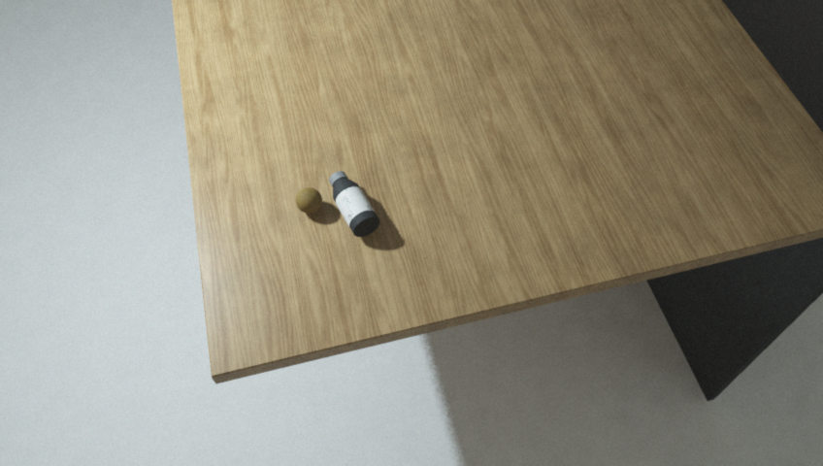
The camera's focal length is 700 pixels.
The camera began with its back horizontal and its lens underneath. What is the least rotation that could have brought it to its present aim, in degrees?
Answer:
33°
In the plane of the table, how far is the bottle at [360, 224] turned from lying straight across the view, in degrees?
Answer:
62°
